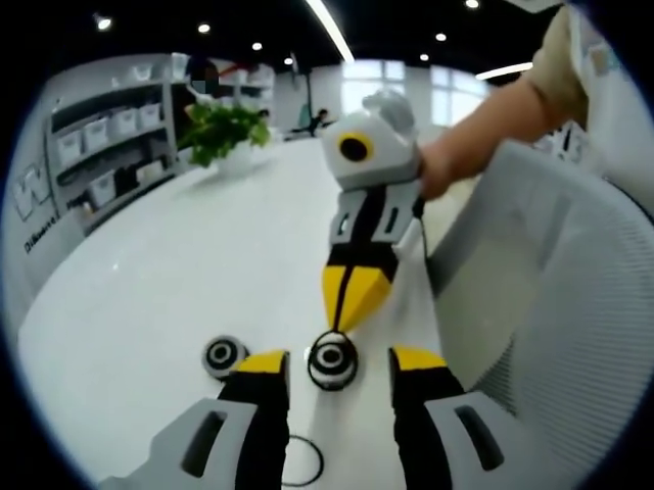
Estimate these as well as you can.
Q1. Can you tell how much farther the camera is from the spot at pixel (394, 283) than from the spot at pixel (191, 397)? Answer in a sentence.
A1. The spot at pixel (394, 283) sits 12 cm further back.

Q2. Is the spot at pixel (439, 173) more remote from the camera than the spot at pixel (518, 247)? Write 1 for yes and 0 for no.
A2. 1

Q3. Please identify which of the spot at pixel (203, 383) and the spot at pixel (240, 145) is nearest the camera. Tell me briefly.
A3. Closer: the spot at pixel (203, 383)

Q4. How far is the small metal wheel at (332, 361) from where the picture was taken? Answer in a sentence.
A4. Its depth is about 15 cm.

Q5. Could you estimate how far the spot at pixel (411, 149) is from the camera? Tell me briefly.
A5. Around 15 cm.

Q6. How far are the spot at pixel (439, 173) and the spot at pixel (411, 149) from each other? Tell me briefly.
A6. Straight line: 7 cm.

